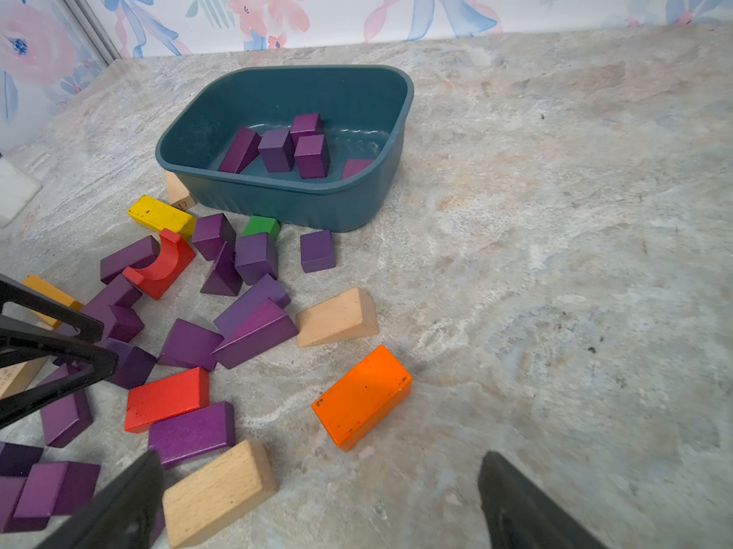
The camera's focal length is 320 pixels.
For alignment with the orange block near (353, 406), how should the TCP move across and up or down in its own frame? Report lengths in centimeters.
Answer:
right by 1.6 centimeters, down by 8.0 centimeters
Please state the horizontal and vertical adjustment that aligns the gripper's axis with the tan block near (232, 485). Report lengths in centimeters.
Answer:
left by 6.4 centimeters, down by 11.6 centimeters
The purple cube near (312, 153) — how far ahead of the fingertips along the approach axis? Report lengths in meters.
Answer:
0.308 meters
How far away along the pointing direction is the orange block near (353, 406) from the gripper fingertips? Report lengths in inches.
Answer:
4.0 inches
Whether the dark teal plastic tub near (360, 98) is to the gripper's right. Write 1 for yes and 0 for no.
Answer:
1
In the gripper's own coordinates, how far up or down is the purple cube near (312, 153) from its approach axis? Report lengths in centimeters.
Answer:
up by 5.2 centimeters
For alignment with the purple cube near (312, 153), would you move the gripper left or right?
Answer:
left
